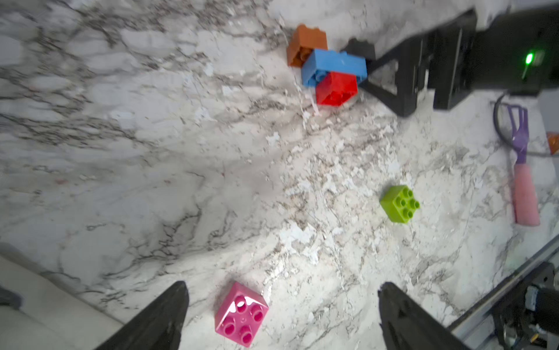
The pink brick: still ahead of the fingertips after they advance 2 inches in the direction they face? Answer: no
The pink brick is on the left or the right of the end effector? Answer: left
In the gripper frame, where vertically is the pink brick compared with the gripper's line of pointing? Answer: down 2.7 inches
